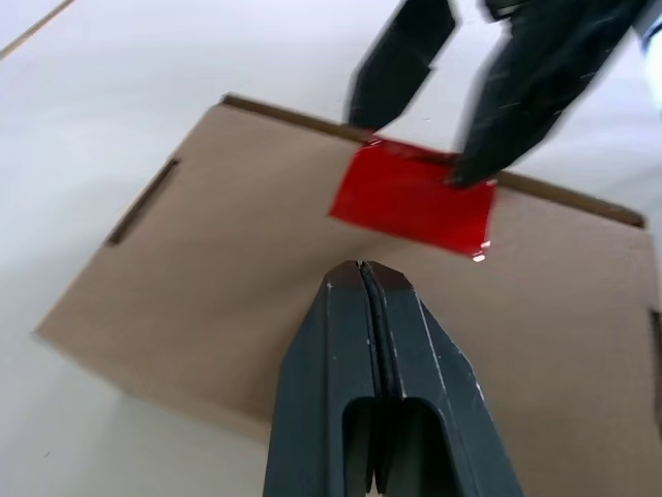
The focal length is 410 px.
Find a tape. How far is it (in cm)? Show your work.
Location: (415, 195)
Edge pixels: (346, 174), (489, 215)
Size in pixels = sqrt((489 - 346)^2 + (215 - 174)^2) = 149 px
Actual size: about 4.3 cm
Depth = focal length * actual size / size in pixels = 410 * 4.3 / 149 = 11.8 cm
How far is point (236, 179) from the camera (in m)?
0.121
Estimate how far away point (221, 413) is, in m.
0.086
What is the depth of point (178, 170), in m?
0.123
